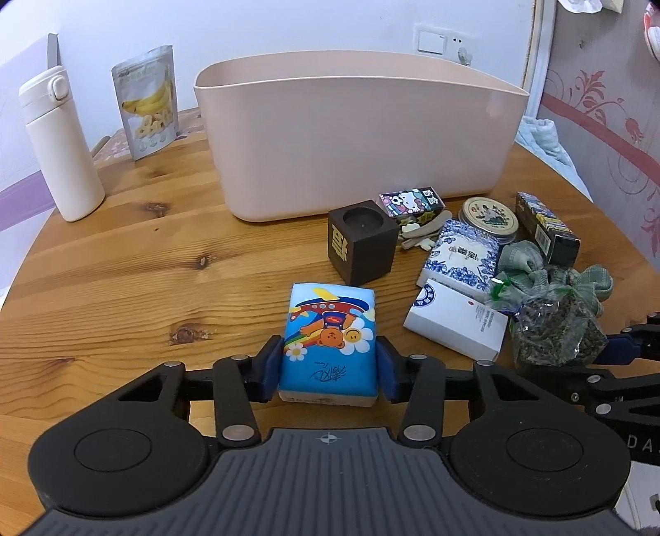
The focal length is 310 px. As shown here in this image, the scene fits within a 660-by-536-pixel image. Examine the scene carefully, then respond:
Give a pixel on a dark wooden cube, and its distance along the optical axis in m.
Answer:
[361,241], 0.178 m

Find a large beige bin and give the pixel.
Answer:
[359,132]

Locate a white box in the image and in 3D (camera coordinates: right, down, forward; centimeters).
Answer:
(456,324), at (7.3, 3.1, 16.5)

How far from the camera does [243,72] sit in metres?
0.300

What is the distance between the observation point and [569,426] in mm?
49

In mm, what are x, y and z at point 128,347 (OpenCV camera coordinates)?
(-130, 50, 164)

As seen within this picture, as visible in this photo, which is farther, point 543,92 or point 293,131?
point 543,92

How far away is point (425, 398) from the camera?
0.246 ft

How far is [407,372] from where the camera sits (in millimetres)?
103

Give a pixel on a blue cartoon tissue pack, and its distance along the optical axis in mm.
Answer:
[330,338], 134 mm

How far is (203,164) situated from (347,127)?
213 mm

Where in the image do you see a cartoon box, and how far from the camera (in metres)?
[413,200], 0.243 metres

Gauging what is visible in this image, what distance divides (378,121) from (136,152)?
0.350m

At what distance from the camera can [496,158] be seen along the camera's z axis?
10.42 inches

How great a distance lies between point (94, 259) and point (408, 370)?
27.2 centimetres

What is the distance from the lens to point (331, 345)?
13.2 cm

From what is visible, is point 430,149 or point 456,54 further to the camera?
point 456,54

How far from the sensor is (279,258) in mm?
221

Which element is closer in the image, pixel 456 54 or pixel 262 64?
pixel 262 64

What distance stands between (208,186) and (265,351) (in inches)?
9.43

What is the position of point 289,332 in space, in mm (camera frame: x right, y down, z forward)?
(-18, 28, 137)

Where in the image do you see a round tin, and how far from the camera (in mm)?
(489, 215), 236 mm

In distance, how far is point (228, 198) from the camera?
24.1cm
